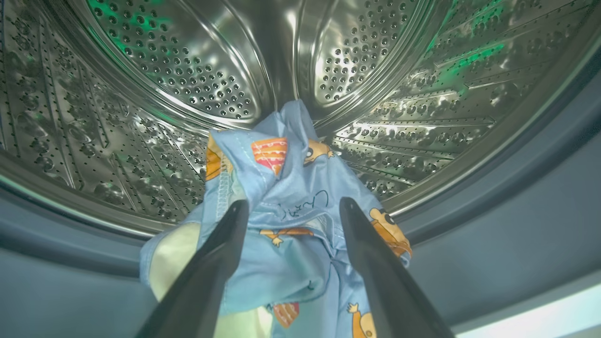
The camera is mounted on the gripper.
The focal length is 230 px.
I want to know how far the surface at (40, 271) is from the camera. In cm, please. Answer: 11.4 cm
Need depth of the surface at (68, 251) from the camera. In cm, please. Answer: 13.1 cm
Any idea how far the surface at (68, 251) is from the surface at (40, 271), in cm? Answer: 1.8 cm
